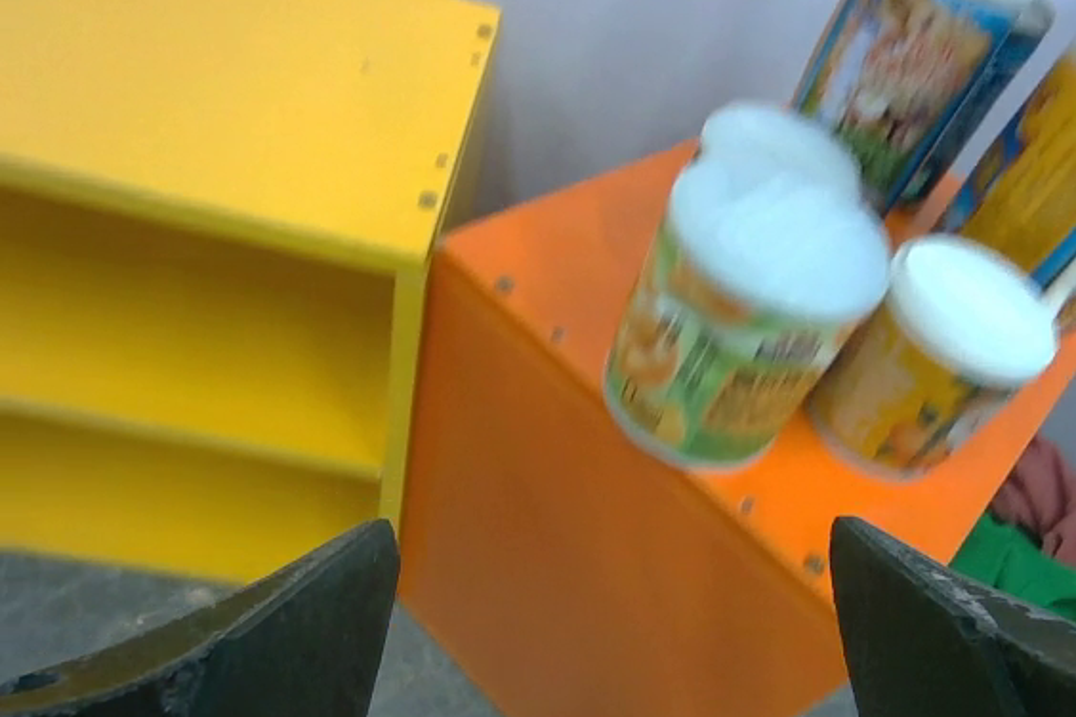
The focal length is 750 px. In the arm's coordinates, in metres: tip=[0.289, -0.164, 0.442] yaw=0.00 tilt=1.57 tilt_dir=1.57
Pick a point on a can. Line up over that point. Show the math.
Can: at (765, 269)
Going straight down, the gripper lands at: (524, 686)
Error right in the image ≈ 0.044 m
Error up in the image ≈ 0.094 m
Image right, in the arm's axes = (cos(yaw), sin(yaw)) = (cos(0.00), sin(0.00)) = (1.000, 0.000)
Image up, in the arm's axes = (-sin(yaw), cos(yaw)) = (0.000, 1.000)
Move = error right × image right + error up × image up = 0.044 × (1.000, 0.000) + 0.094 × (0.000, 1.000) = (0.044, 0.094) m
Goal = tip + move = (0.289, -0.164) + (0.044, 0.094) = (0.333, -0.070) m
Distance to move = √(0.044² + 0.094²) = 0.104 m
Lined up to begin with (within 0.02 m)? 0.104 ≥ 0.02, so no
